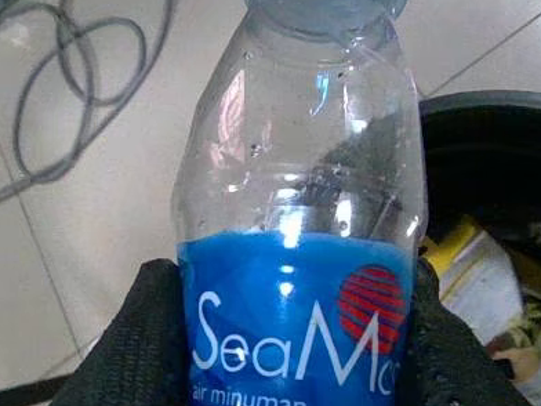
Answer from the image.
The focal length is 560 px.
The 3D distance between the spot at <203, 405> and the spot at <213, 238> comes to 2.3cm.
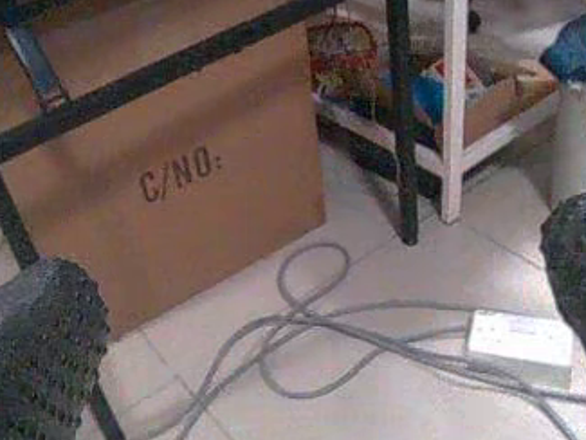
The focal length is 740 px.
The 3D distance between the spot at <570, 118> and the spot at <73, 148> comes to 70.8cm.
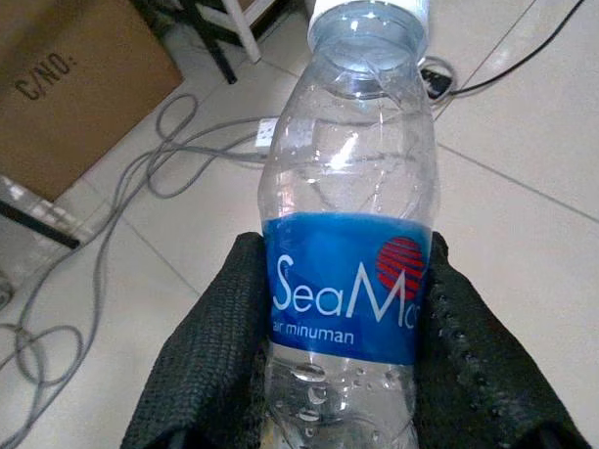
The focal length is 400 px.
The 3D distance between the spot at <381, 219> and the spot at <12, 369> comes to 103.5cm.
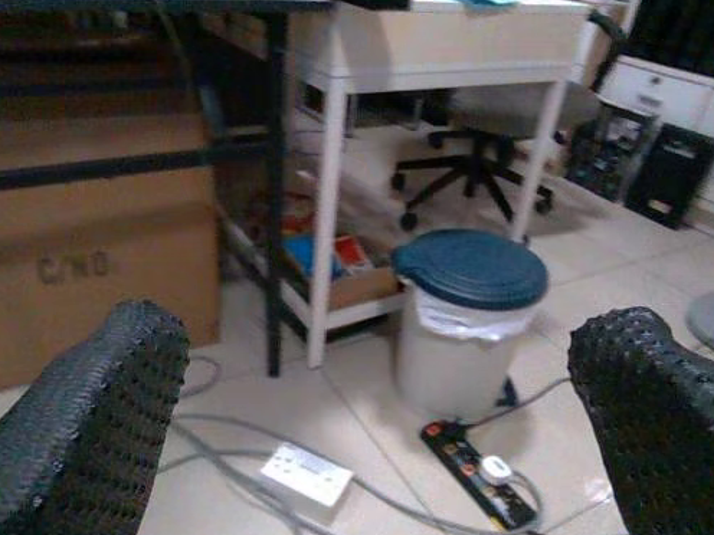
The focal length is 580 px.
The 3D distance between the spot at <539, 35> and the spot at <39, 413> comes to 117.7cm.
